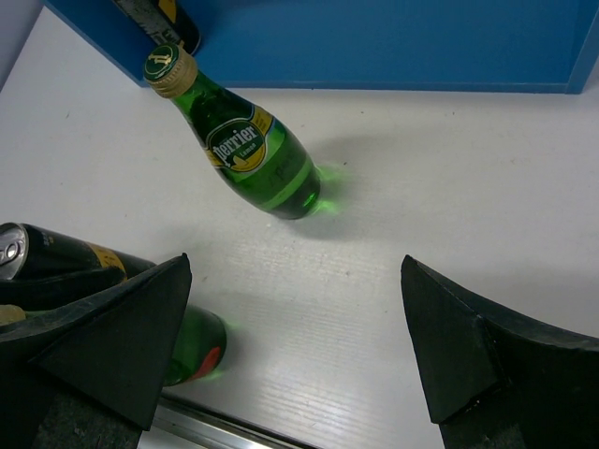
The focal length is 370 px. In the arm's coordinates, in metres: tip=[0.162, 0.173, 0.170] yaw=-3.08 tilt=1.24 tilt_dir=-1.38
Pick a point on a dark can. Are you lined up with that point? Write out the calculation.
Dark can: pixel (34, 253)
Going straight down, the gripper lands at: (380, 311)
Offset right in the image ≈ -0.210 m
Offset up in the image ≈ 0.032 m
Image right, in the arm's axes = (cos(yaw), sin(yaw)) = (cos(-3.08), sin(-3.08)) = (-0.998, -0.062)
Image up, in the arm's axes = (-sin(yaw), cos(yaw)) = (0.062, -0.998)
Move = offset right × image right + offset up × image up = -0.210 × (-0.998, -0.062) + 0.032 × (0.062, -0.998) = (0.212, -0.019) m
Target = tip + move = (0.162, 0.173) + (0.212, -0.019) = (0.374, 0.154) m
Distance to move = √(0.212² + (-0.019)²) = 0.213 m
Lined up (within 0.02 m)? 0.213 ≥ 0.02, so no
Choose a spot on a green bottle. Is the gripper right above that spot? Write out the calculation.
Green bottle: pixel (200, 345)
Going straight down, the gripper lands at: (380, 311)
Offset right in the image ≈ -0.147 m
Offset up in the image ≈ -0.027 m
Image right, in the arm's axes = (cos(yaw), sin(yaw)) = (cos(-3.08), sin(-3.08)) = (-0.998, -0.062)
Image up, in the arm's axes = (-sin(yaw), cos(yaw)) = (0.062, -0.998)
Move = offset right × image right + offset up × image up = -0.147 × (-0.998, -0.062) + (-0.027) × (0.062, -0.998) = (0.145, 0.036) m
Target = tip + move = (0.162, 0.173) + (0.145, 0.036) = (0.307, 0.209) m
Distance to move = √(0.145² + 0.036²) = 0.149 m
Lined up (within 0.02 m)? 0.149 ≥ 0.02, so no
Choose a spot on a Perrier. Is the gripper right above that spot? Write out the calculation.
Perrier: pixel (256, 154)
Going straight down, the gripper lands at: (380, 311)
Offset right in the image ≈ -0.057 m
Offset up in the image ≈ 0.097 m
Image right, in the arm's axes = (cos(yaw), sin(yaw)) = (cos(-3.08), sin(-3.08)) = (-0.998, -0.062)
Image up, in the arm's axes = (-sin(yaw), cos(yaw)) = (0.062, -0.998)
Move = offset right × image right + offset up × image up = -0.057 × (-0.998, -0.062) + 0.097 × (0.062, -0.998) = (0.063, -0.093) m
Target = tip + move = (0.162, 0.173) + (0.063, -0.093) = (0.225, 0.080) m
Distance to move = √(0.063² + (-0.093)²) = 0.112 m
Lined up (within 0.02 m)? 0.112 ≥ 0.02, so no
